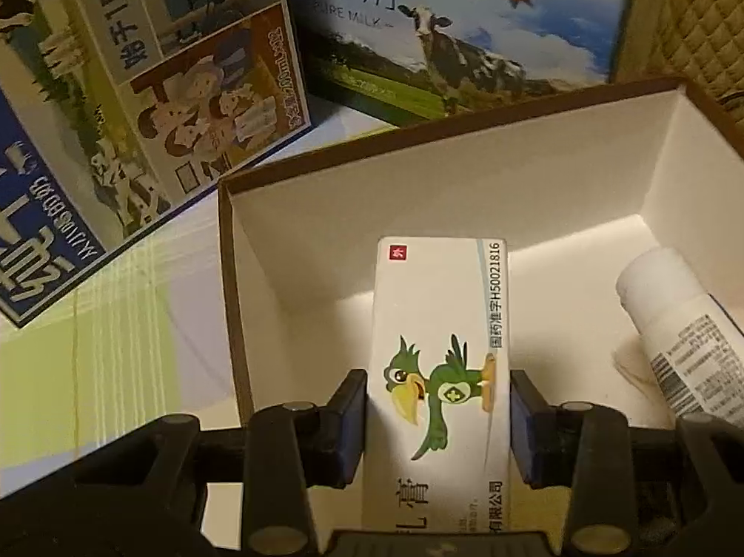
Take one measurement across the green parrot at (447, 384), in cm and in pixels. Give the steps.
Real size ≈ 2.8 cm
Endpoints: (393, 404), (494, 367)
Size in the image = √((494 - 393)² + (404 - 367)²) = 108 px
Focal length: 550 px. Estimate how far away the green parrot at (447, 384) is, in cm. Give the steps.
Distance from the camera = focal length · real size / size in the image = 550 · 2.8 / 108 = 14.3 cm
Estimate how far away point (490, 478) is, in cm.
13.0
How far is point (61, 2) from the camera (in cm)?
21.6
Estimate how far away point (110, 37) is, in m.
0.25
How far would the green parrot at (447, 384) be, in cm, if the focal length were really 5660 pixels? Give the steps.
Distance from the camera = focal length · real size / size in the image = 5660 · 2.8 / 108 = 146.7 cm
